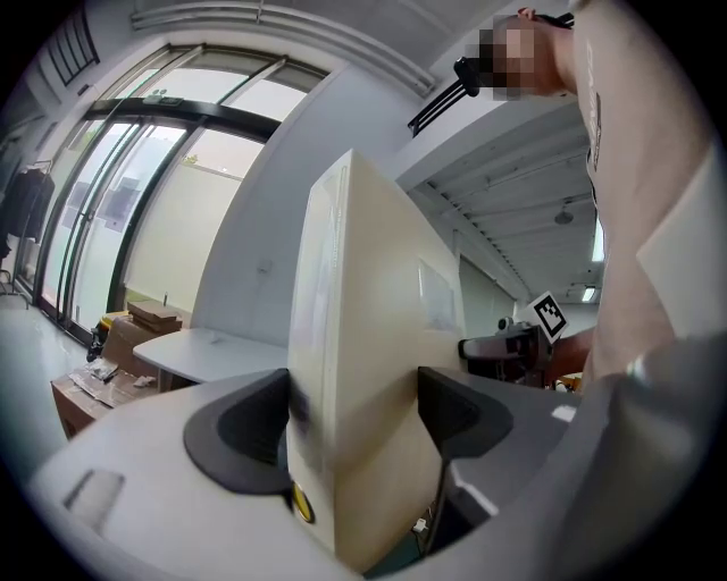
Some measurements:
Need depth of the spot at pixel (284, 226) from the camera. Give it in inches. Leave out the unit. 44.0
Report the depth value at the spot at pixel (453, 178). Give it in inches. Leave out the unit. 59.7
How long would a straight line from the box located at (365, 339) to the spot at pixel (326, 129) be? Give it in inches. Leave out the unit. 78.7
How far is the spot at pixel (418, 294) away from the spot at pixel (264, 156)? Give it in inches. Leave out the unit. 62.2
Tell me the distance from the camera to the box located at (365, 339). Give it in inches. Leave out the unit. 2.9
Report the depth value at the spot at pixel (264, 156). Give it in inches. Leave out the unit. 40.3
